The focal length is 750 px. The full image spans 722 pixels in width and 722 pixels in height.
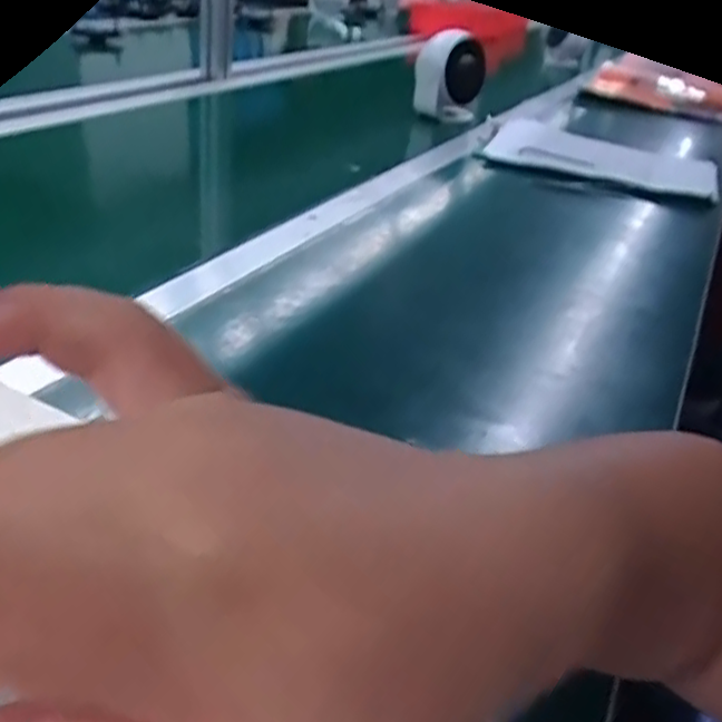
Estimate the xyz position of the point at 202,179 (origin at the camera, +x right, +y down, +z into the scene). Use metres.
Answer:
(-0.291, -0.331, 1.378)

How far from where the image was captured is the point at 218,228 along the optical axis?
141.4 cm

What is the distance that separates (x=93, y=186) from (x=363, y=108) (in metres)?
0.70

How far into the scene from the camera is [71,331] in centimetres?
13.3

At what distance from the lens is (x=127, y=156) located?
1.51 m

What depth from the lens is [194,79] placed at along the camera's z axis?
126.1 cm

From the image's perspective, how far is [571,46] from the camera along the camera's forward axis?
1.62 m

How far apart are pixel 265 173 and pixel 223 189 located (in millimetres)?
87

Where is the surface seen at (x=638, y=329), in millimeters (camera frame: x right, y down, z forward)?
(230, -26, 624)

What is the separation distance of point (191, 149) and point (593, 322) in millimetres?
969

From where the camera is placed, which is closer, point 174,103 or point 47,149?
point 174,103

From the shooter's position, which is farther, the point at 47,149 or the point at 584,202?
the point at 47,149

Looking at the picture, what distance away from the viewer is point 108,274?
170.0cm

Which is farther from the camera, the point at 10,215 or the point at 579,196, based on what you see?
the point at 10,215

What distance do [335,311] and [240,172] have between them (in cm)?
83.7

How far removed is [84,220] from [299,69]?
0.69 meters

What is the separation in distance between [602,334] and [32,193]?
149.9 centimetres

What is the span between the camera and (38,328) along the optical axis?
0.432ft

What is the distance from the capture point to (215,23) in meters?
1.21

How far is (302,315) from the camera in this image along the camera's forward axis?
561 millimetres

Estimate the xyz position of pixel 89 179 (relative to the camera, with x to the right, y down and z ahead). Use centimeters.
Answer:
(-57.8, -38.6, 160.4)

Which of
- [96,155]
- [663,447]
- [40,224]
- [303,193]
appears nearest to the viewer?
[663,447]

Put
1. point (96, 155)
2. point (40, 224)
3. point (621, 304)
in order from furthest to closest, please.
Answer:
point (40, 224) → point (96, 155) → point (621, 304)
